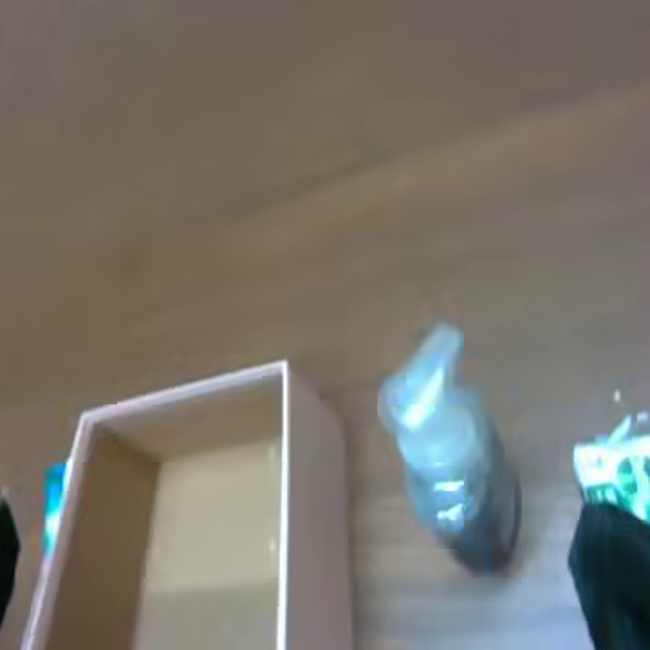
the container located at (286, 490) depth along approach from the jaw tips: 7.9 in.
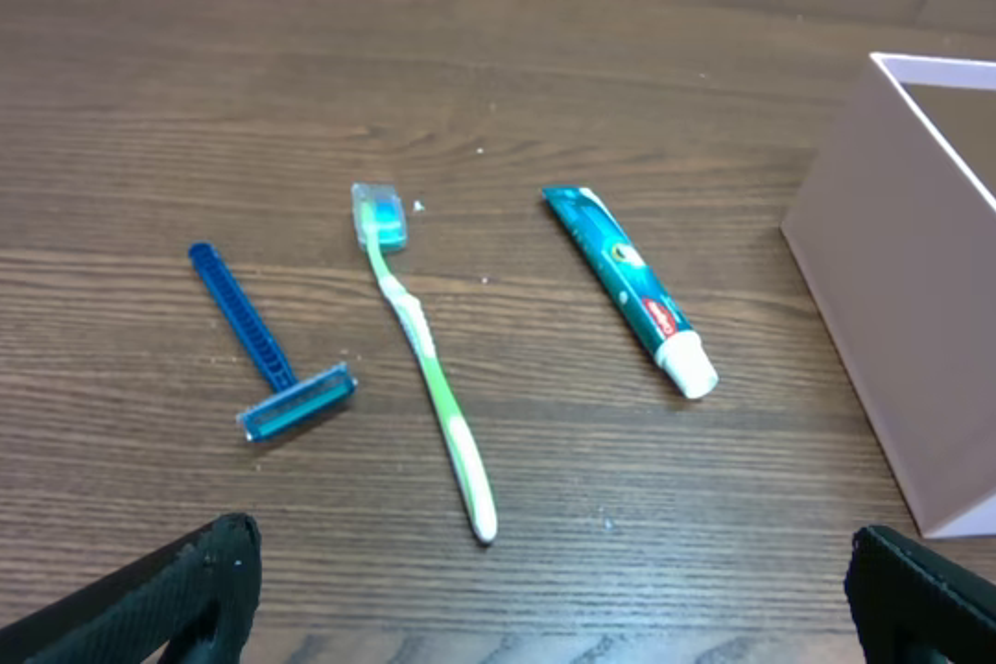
the razor located at (262, 351) depth along approach from the jaw tips: 5.8 in.
